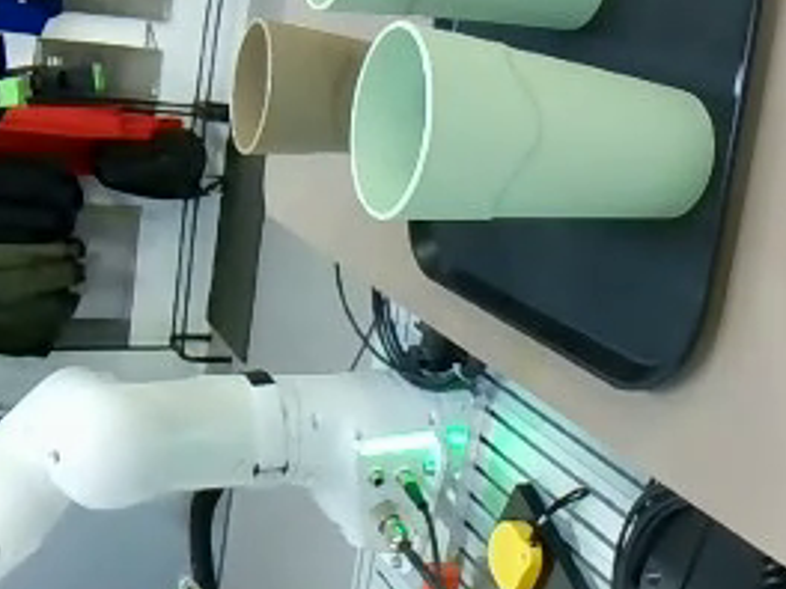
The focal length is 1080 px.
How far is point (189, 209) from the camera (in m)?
4.313
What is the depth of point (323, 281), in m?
3.366
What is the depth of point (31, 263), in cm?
376.9
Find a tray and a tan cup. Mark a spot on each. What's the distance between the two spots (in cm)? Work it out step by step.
Tray: at (611, 293), depth ≈ 58.8 cm
Tan cup: at (296, 78), depth ≈ 62.6 cm
Difference in the image plane ≈ 22.5 cm
Depth difference = 62.6 − 58.8 = 3.8 cm
Straight-line distance = √(difference in the image plane² + depth difference²) = √(22.5² + 3.8²) = 22.8 cm
